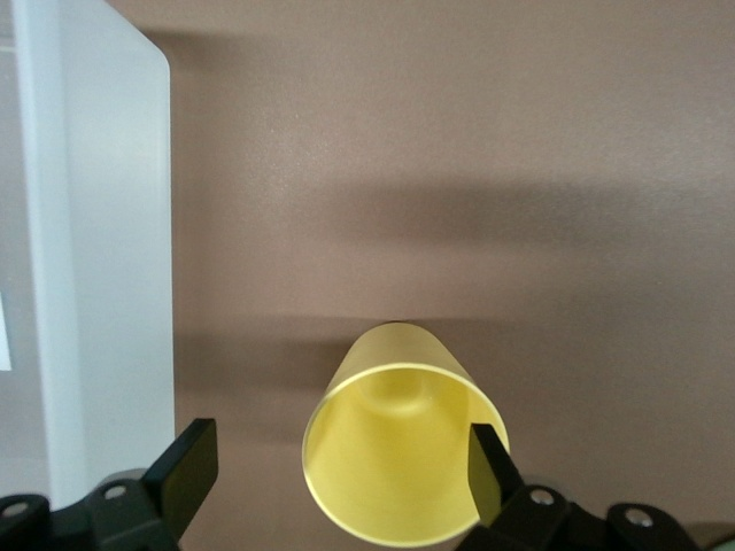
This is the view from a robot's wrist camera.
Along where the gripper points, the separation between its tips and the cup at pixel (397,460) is 4.9 centimeters.
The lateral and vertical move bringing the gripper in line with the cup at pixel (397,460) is 2.3 centimeters to the right and 3.0 centimeters down.
